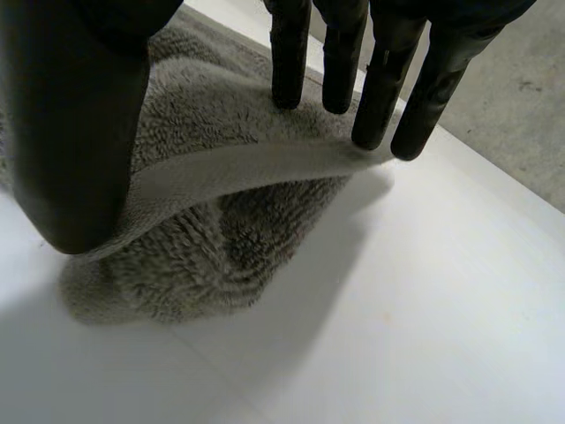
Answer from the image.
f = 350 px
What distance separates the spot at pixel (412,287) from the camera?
Approx. 18 centimetres.
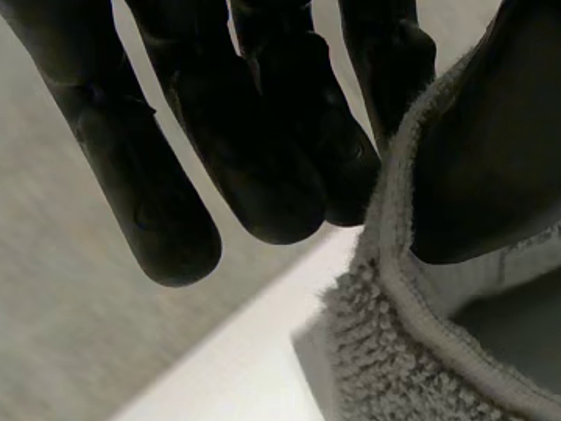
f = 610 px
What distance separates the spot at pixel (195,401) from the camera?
Approx. 56 centimetres.
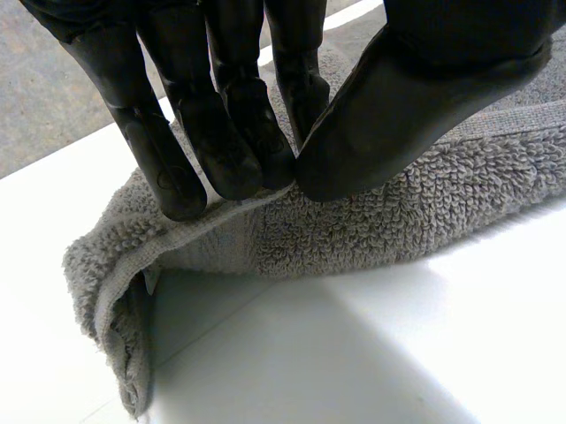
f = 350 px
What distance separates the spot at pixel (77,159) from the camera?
Approx. 48 centimetres.
